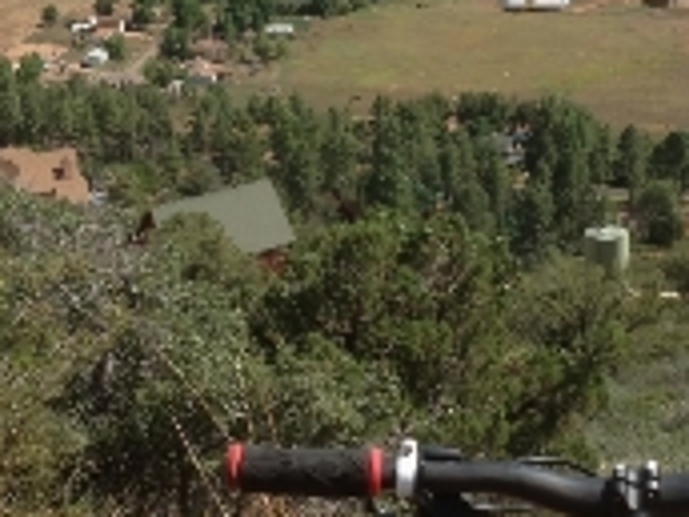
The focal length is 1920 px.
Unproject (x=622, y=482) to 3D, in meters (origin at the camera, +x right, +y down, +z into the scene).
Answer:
(0.34, 0.27, 2.30)

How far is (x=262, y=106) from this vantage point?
71.2 meters

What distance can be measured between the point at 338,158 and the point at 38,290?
162 ft

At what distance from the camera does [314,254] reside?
16807mm

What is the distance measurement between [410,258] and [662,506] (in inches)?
580

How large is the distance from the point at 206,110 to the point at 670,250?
64.2 ft

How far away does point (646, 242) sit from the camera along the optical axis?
6044 cm

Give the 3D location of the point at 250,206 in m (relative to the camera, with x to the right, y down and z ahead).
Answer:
(-2.36, -1.29, 48.29)

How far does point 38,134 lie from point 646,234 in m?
20.0

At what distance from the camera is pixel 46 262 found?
1267cm

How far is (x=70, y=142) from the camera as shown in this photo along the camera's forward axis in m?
63.0

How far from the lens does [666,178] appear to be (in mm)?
65587

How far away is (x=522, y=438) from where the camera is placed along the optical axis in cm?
1658

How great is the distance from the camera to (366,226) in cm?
1658

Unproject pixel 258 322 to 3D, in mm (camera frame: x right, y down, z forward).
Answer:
(-762, 575, 17036)

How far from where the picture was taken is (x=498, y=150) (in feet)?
219
